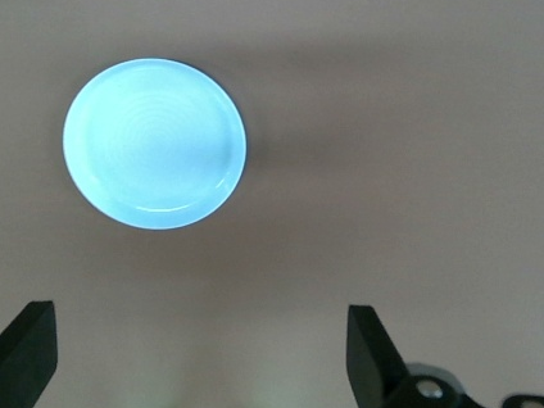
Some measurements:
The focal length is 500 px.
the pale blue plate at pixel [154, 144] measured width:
18.9 cm
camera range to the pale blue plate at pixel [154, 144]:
52.3 cm
